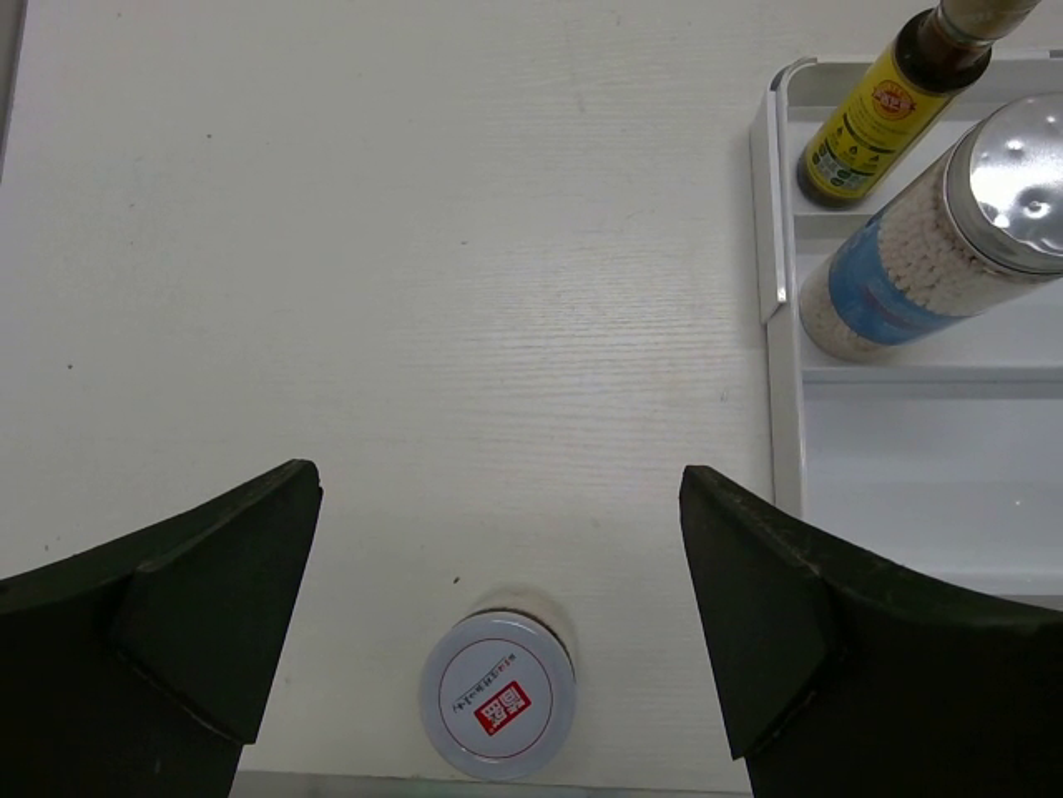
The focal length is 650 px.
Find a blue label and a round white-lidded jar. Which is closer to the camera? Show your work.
Blue label: at (869, 303), depth ≈ 28.2 cm
Round white-lidded jar: at (500, 672), depth ≈ 25.0 cm
Depths: 25.0 < 28.2
Closer: round white-lidded jar
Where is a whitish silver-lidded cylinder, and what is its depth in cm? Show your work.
Pixel: (969, 240)
Edge pixels: (910, 186), (1011, 299)
Size in the image = √((1011 − 910)² + (299 − 186)²) = 152 px
Physical size ≈ 5.3 cm
Depth = focal length × physical size ÷ size in the image = 650 × 5.3 ÷ 152 = 22.7 cm
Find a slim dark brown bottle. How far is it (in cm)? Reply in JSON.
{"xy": [939, 54], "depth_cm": 24.7}
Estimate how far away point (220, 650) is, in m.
0.104
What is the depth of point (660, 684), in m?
0.336
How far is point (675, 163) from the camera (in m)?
0.382
